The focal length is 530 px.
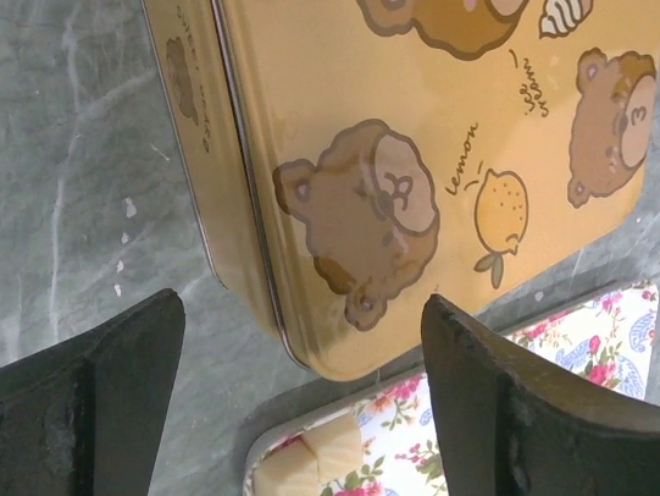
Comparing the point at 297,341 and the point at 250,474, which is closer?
the point at 297,341

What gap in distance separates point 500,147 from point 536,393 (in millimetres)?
116

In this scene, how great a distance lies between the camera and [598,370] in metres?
0.364

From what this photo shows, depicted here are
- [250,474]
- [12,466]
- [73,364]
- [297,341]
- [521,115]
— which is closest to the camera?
[12,466]

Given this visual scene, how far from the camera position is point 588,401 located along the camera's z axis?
7.6 centimetres

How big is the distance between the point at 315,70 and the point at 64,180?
95 millimetres

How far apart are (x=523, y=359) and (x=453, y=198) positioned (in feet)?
0.278

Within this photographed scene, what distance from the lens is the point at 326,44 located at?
0.135 m

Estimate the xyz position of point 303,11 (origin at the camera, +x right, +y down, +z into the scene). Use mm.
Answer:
(-7, -59, 130)

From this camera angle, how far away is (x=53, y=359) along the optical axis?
0.303ft

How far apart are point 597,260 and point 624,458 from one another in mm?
317

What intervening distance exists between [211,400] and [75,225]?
0.302 ft

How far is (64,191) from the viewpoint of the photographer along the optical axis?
0.173m

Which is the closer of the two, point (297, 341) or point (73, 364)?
point (73, 364)

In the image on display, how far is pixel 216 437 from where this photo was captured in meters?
0.228

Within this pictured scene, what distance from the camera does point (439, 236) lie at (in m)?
0.173

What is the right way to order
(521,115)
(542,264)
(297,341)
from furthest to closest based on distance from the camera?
(542,264) → (521,115) → (297,341)

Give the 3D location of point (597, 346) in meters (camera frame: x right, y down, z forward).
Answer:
(0.180, 0.066, 0.356)

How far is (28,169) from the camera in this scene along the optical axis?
166 millimetres

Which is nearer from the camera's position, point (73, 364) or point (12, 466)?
point (12, 466)

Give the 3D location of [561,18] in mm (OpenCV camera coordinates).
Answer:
(79, -78, 178)

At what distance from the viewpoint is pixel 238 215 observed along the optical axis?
0.154 metres
